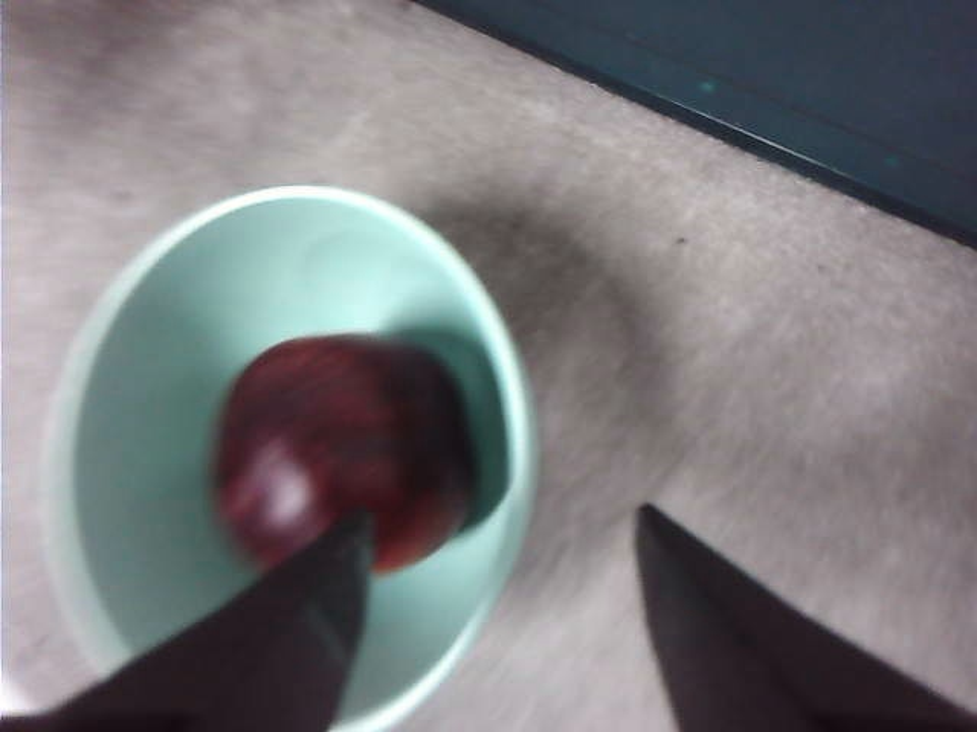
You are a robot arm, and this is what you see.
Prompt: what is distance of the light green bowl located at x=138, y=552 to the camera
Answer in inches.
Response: 6.9 in

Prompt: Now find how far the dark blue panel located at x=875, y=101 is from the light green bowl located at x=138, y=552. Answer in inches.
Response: 8.4 in

